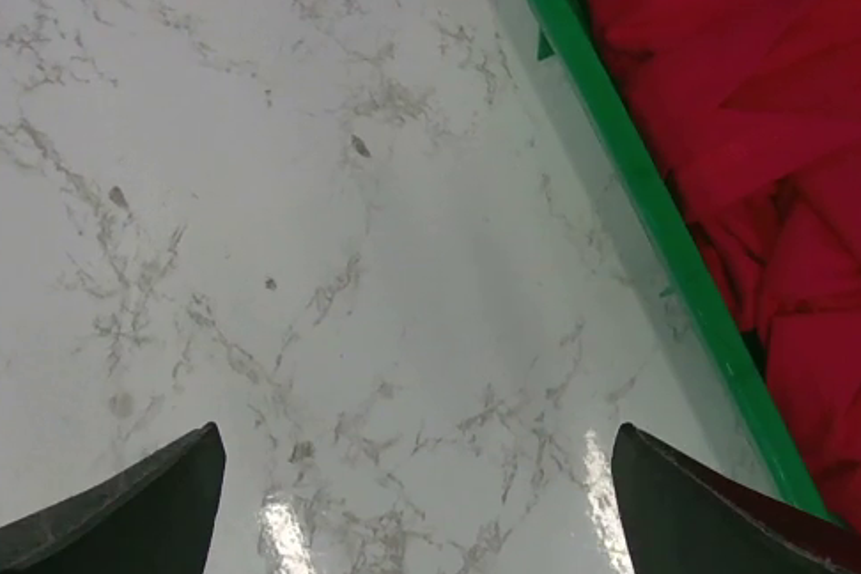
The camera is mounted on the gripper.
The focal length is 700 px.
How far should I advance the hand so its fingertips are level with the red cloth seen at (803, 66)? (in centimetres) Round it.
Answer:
17cm or so.
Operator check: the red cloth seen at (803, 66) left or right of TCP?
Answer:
Right for the red cloth seen at (803, 66).
